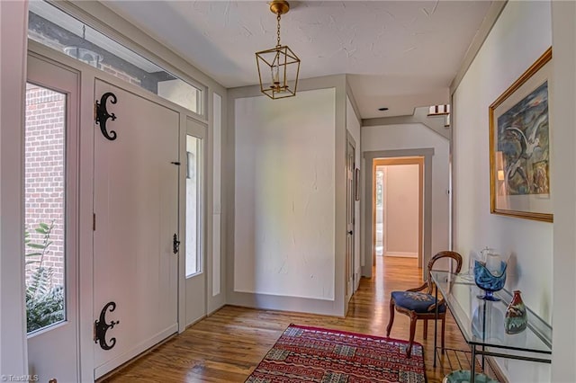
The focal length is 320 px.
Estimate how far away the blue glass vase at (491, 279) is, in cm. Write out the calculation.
Endpoints: (485, 262), (485, 300)
Real size ≈ 22.5 cm
Apparent size = 300 − 262 = 38 px
Depth = focal length × real size / apparent size = 320 × 22.5 / 38 = 189.5 cm
